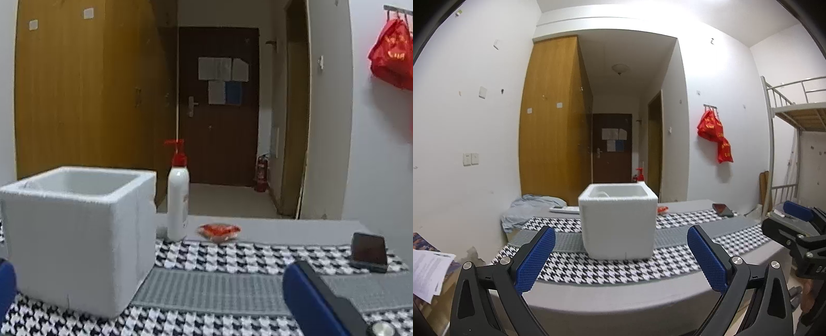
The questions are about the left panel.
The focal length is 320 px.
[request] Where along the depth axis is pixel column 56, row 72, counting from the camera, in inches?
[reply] From where the picture was taken, pixel column 56, row 72 is about 63.1in away.
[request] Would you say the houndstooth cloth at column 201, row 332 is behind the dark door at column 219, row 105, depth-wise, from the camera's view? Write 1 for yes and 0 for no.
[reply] 0
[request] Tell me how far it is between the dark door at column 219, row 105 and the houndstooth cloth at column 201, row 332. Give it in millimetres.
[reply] The distance separating the dark door at column 219, row 105 and the houndstooth cloth at column 201, row 332 is roughly 3869mm.
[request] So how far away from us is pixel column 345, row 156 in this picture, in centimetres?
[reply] Pixel column 345, row 156 appears at a camera distance of 154.6cm.
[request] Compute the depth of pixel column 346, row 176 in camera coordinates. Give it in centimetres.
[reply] The depth of pixel column 346, row 176 is 152.2cm.
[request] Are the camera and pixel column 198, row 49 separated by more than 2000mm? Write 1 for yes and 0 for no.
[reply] 1
